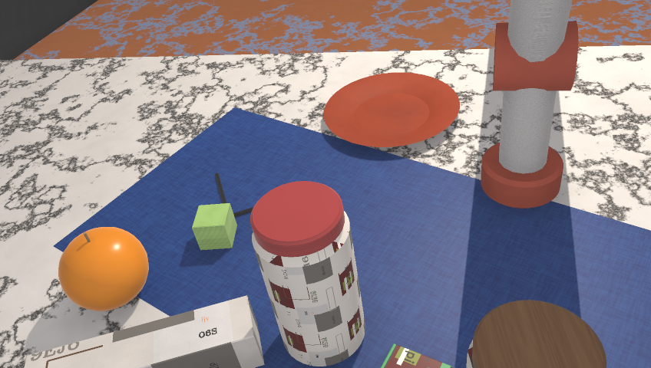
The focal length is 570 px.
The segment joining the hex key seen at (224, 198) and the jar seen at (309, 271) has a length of 278 mm.
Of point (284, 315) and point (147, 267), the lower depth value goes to point (284, 315).
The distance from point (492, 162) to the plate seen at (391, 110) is 190 mm.
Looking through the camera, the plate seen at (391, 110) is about 734 mm away.
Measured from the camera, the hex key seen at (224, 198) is 643 mm away.
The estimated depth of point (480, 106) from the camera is 721 mm.
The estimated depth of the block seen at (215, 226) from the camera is 567 mm.
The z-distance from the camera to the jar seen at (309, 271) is 388 mm.
